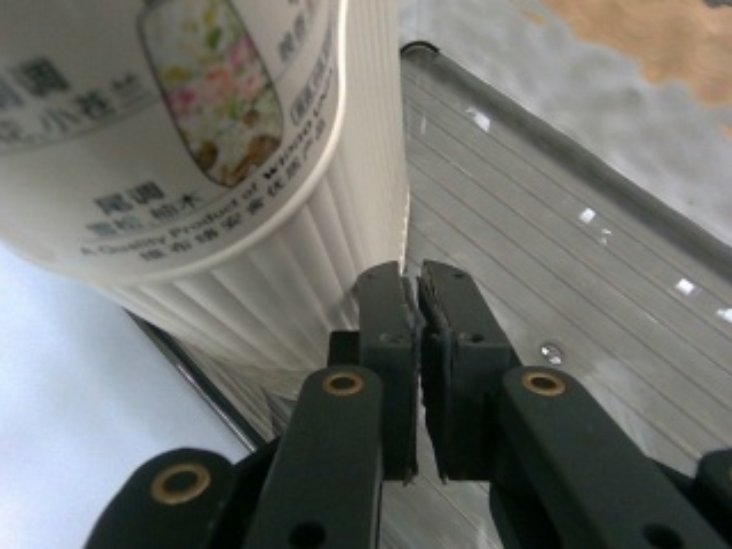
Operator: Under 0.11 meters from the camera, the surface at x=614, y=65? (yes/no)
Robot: No
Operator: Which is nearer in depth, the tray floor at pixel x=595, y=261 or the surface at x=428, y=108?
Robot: The tray floor at pixel x=595, y=261
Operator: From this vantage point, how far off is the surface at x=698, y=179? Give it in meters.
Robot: 0.164 meters
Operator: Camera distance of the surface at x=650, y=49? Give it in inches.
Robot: 5.7 inches
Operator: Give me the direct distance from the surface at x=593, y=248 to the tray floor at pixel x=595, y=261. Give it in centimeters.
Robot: 0.5 centimeters
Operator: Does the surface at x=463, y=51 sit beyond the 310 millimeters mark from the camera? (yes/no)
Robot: No
